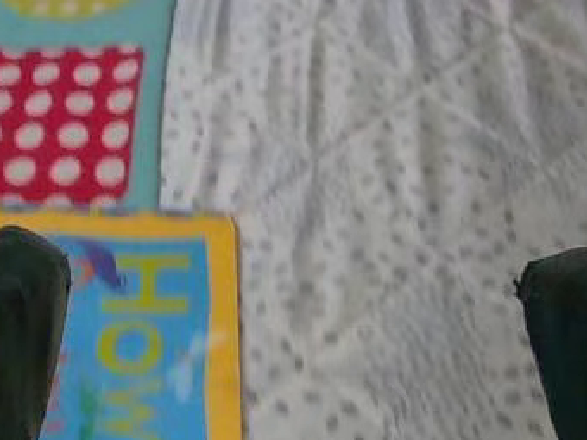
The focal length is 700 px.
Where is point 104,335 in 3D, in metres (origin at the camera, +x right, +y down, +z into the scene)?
(-0.098, 0.060, 0.356)

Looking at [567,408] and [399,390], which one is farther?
[399,390]

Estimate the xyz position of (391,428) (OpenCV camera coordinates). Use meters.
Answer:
(0.048, 0.103, 0.349)

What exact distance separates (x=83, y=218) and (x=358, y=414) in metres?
0.189

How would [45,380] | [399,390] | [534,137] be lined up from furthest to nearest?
[534,137] > [399,390] > [45,380]

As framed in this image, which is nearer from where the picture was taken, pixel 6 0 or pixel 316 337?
pixel 316 337

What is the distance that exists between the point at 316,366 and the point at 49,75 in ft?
0.922

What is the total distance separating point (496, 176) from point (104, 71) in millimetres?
272

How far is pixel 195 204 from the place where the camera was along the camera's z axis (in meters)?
0.426

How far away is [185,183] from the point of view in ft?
1.426

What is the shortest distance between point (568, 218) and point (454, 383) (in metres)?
0.136

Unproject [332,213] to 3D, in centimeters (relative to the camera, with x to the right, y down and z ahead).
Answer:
(2.3, -0.4, 42.7)

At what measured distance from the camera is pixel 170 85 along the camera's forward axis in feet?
1.596

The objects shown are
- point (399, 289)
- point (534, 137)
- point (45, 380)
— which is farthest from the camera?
point (534, 137)

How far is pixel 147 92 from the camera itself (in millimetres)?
476

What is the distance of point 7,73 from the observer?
0.484m

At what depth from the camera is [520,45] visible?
20.78 inches

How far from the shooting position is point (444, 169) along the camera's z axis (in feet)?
1.480

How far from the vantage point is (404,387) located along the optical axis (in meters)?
0.362

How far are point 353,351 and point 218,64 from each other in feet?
0.775

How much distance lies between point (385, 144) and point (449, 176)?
4.6 cm

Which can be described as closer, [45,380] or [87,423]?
[45,380]

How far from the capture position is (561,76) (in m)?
0.509
